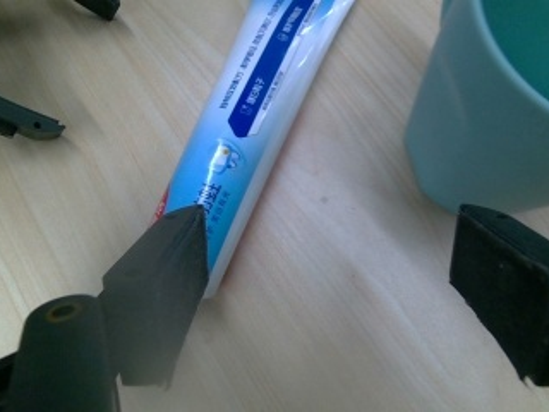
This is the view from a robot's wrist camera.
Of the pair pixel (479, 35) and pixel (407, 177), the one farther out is pixel (407, 177).
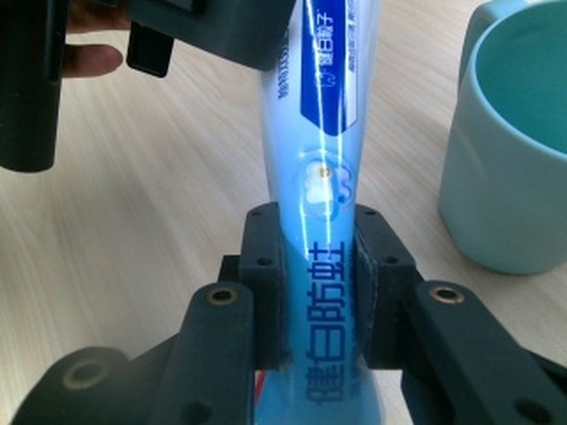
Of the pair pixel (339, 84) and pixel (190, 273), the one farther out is pixel (190, 273).
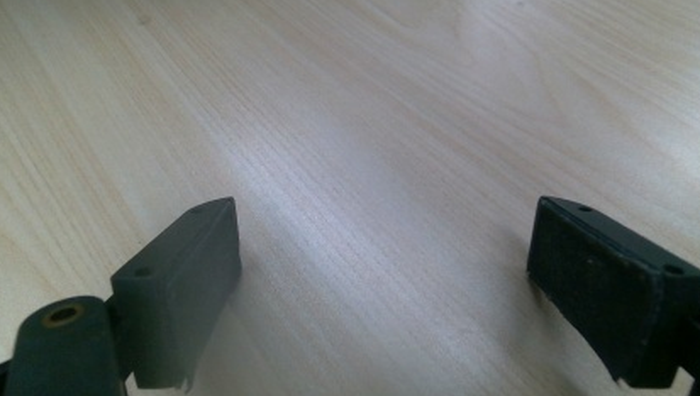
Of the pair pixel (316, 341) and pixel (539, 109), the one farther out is pixel (539, 109).
